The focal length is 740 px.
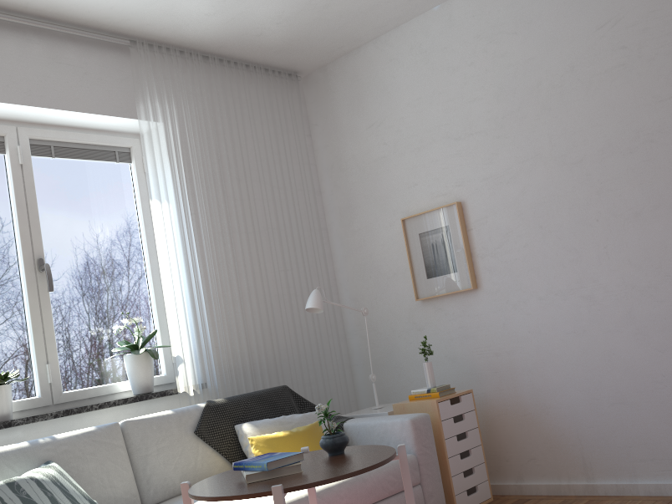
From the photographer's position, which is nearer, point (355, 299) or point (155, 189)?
point (155, 189)

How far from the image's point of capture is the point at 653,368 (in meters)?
3.62

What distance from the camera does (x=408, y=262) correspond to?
4.66m

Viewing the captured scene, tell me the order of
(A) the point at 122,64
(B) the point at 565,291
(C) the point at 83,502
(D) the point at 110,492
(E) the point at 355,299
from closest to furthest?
(C) the point at 83,502
(D) the point at 110,492
(B) the point at 565,291
(A) the point at 122,64
(E) the point at 355,299

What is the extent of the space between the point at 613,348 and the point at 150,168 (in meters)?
2.66

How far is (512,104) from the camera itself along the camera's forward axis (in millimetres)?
4127

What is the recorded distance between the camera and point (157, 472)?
3399 mm

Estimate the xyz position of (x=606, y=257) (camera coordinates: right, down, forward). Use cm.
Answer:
(140, 3, 377)

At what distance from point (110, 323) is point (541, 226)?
242 centimetres

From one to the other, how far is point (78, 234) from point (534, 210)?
2494 mm

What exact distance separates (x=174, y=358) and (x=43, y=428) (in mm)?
748

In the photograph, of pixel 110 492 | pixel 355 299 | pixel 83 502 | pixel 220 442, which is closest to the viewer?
pixel 83 502

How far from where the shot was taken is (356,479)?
3.26 m

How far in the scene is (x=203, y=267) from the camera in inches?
166

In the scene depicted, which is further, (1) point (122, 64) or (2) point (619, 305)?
(1) point (122, 64)

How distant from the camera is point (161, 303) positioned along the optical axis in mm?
4328

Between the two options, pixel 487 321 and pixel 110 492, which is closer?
pixel 110 492

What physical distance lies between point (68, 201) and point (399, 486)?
7.62 ft

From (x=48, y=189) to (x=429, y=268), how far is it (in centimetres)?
220

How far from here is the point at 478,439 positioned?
4020 mm

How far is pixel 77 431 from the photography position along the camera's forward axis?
3283mm

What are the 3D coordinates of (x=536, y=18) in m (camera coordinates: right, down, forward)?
(1.09, -1.27, 4.02)

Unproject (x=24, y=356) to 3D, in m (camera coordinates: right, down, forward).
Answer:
(-1.55, 0.52, 3.75)
